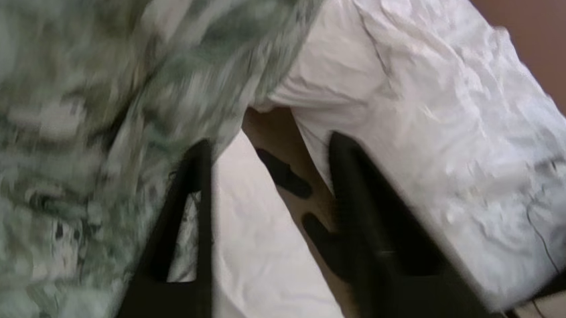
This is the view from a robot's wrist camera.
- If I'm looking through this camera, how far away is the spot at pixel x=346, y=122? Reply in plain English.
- Roughly 4.0 feet.
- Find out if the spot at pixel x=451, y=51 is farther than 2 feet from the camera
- yes
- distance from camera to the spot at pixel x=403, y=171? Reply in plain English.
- Estimated at 3.6 feet.
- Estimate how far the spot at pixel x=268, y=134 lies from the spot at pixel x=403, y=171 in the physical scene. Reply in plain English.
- Roughly 2.3 feet.
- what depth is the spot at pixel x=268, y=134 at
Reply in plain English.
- 5.5 feet, roughly.
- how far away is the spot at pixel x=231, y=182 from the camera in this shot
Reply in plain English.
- Estimated at 2.5 feet.
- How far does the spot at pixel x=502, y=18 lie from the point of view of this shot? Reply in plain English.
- 8.2 feet.
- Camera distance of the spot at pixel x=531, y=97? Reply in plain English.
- It's 4.7 feet away.
